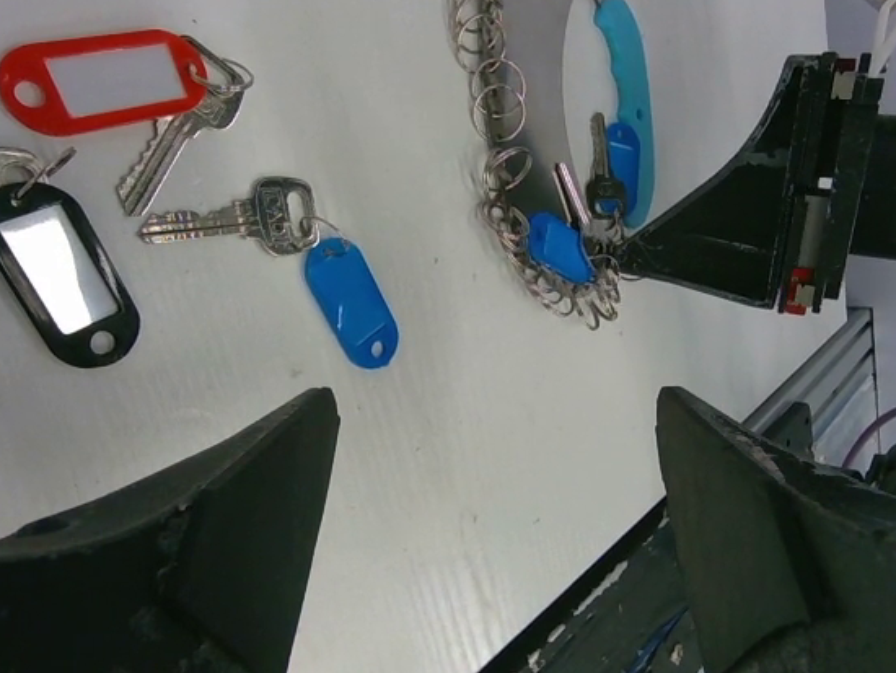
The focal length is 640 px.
Input: Moving straight at a fixed speed, which of the light-blue oblong handle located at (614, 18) or the red tag located at (67, 85) would take the camera fewer seconds to touch?
Output: The red tag
Input: Should someone push the light-blue oblong handle rightward, as the camera sees it, to bring it within the gripper's reach?
Output: No
Input: Which direction, right or left, would the light-blue oblong handle need to go to end up on the other side of the blue tag located at (339, 279) as seen by the camera?
Output: Left
Input: To give the red tag located at (67, 85) more sideways clearance from the blue tag located at (339, 279), which way should the red tag located at (67, 85) be slid in the image, right or left?
Output: Left
Input: Pulling a blind down over this picture from the top, which disappears first: the red tag located at (67, 85) or the blue tag located at (339, 279)?
Output: The red tag
